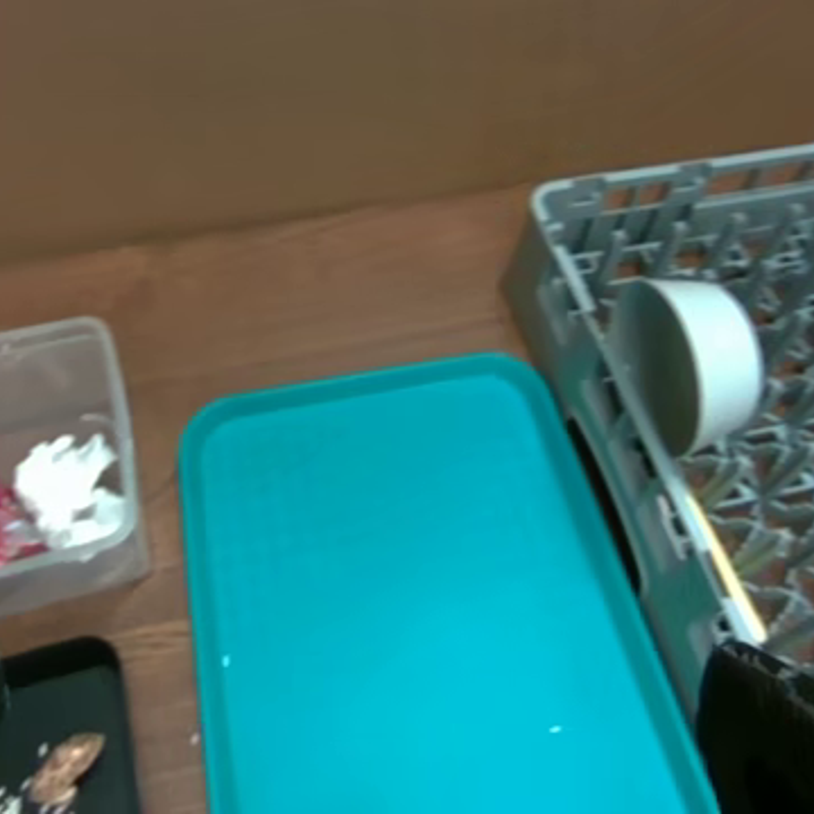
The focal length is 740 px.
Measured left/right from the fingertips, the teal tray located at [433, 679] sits 2.1 inches to the right.
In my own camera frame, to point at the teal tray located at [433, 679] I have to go down.
